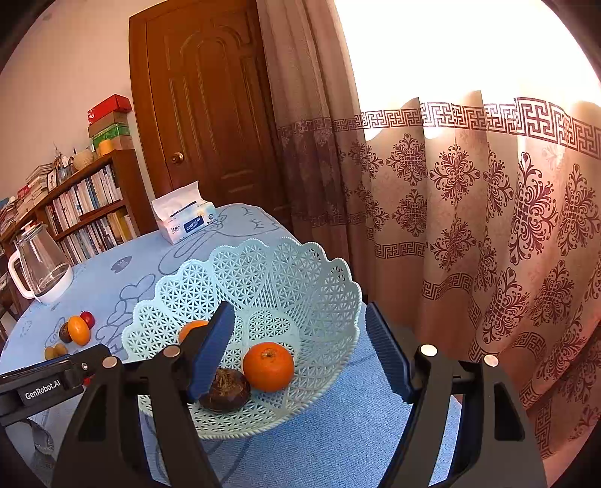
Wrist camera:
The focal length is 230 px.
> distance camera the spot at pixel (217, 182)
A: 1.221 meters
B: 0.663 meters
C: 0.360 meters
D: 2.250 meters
A: 1.221 meters
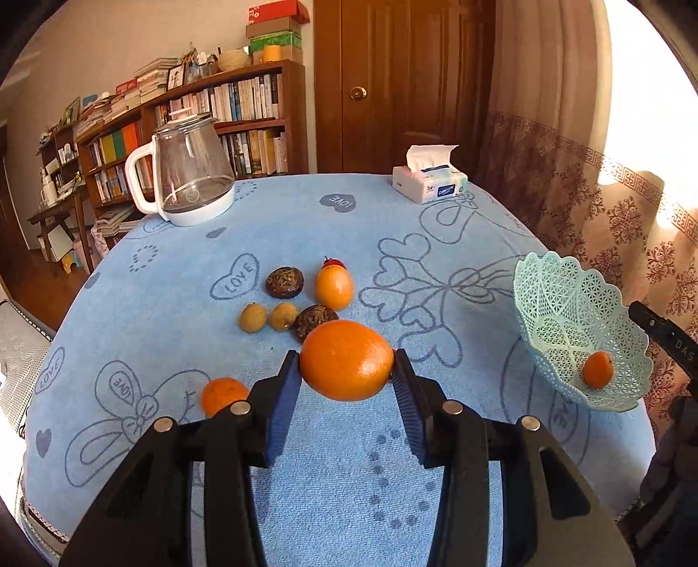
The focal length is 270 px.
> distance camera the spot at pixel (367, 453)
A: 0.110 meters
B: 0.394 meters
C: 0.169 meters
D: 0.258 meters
C: 0.169 meters
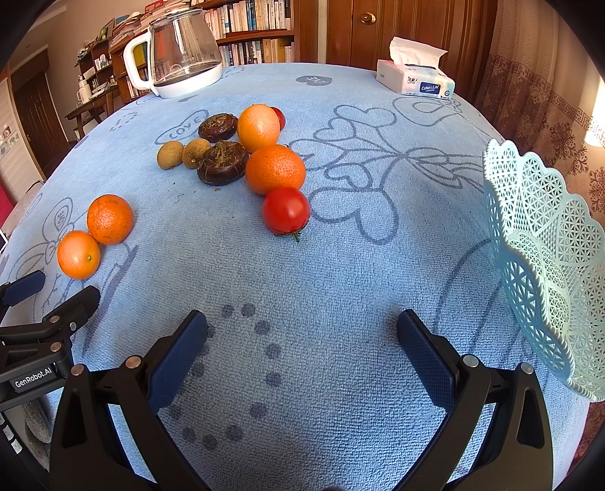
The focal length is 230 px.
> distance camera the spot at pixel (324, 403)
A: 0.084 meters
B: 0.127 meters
A: 0.084 meters
